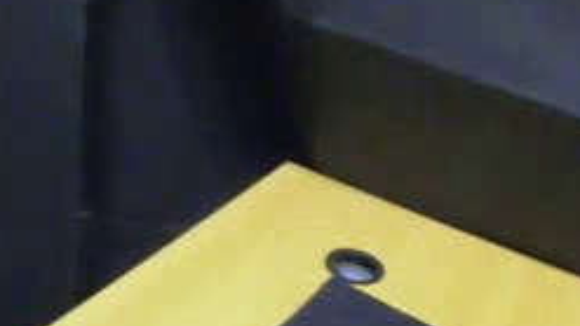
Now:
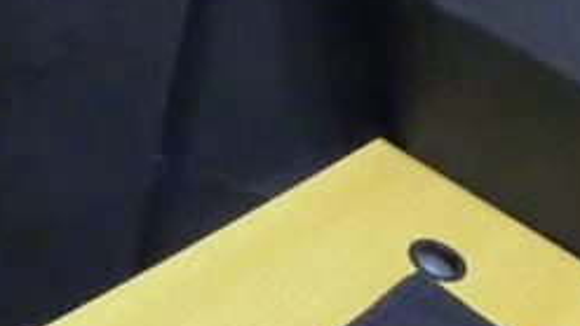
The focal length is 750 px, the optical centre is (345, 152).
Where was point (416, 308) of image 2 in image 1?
[336, 313]
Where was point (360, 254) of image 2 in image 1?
[276, 270]
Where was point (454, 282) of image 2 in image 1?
[372, 284]
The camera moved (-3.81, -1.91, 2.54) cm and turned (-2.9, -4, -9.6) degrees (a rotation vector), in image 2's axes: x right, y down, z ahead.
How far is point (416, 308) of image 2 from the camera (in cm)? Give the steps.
In image 1: (336, 313)
Lens distortion: too large to triangulate
Depth ≈ 51.5 cm
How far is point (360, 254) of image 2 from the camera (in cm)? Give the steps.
In image 1: (276, 270)
Lens distortion: too large to triangulate
Depth ≈ 56.1 cm
